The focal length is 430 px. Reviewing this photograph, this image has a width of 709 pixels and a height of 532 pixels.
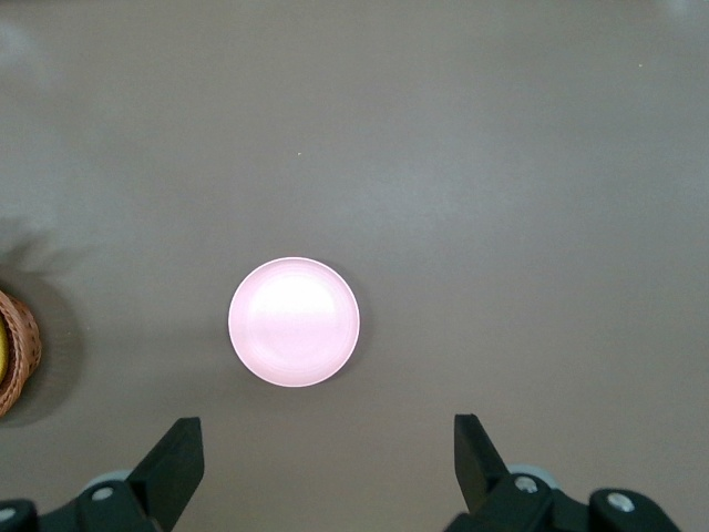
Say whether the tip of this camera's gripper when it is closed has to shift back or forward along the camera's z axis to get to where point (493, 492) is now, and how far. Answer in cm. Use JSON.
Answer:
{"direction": "back", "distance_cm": 5.9}

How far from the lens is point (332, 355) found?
659 millimetres

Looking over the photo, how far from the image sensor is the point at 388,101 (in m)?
0.66

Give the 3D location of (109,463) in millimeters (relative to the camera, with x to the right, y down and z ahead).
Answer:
(-394, 311, 673)

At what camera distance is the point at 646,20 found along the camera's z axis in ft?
2.16

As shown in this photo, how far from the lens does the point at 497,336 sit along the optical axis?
0.67 m

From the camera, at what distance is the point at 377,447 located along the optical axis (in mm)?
677

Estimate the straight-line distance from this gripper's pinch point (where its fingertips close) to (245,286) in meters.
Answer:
0.51

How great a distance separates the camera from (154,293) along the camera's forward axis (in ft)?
2.18

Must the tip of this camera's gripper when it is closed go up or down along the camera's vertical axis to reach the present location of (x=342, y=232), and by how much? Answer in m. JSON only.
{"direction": "up", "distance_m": 0.115}

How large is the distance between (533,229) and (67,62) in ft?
2.51

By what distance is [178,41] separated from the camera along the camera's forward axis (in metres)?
0.65

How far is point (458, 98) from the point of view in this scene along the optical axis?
66.0 centimetres

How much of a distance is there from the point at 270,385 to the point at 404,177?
0.39 metres

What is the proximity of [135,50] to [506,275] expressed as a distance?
67.0cm

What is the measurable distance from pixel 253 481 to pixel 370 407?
0.22m

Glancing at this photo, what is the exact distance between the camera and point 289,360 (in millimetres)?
663

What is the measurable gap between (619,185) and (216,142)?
632 mm

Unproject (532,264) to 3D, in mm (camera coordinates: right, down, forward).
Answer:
(275, -5, 671)

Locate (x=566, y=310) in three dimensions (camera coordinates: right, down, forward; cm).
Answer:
(33.1, 6.8, 67.4)

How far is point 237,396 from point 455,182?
478mm

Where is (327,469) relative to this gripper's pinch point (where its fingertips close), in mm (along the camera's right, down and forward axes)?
(-37, 260, 514)
